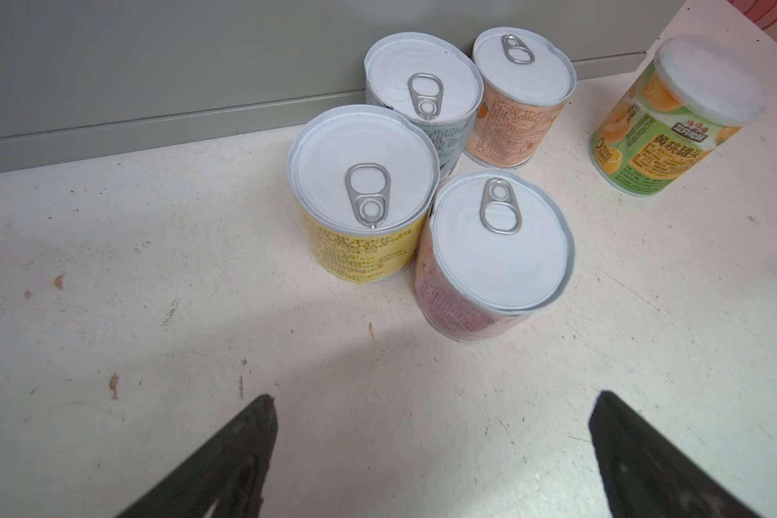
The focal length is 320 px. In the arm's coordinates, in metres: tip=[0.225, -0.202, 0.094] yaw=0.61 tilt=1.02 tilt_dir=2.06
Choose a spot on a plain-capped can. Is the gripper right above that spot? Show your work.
Plain-capped can: at (424, 78)
Where the gripper would land: (396, 426)
Offset right in the image ~ 0.000 m
Offset up in the image ~ 0.173 m
Image right, in the arm's axes = (cos(yaw), sin(yaw)) = (cos(0.61), sin(0.61)) = (0.820, 0.573)
Image up, in the arm's axes = (-sin(yaw), cos(yaw)) = (-0.573, 0.820)
Move = offset right * image right + offset up * image up = 0.000 * (0.820, 0.573) + 0.173 * (-0.573, 0.820) = (-0.099, 0.142) m
Target = tip + move = (0.225, -0.202) + (-0.099, 0.142) = (0.126, -0.060) m
Distance to move = sqrt((-0.099)**2 + 0.142**2) = 0.173 m
Lined up (within 0.02 m)? 0.173 >= 0.02, so no
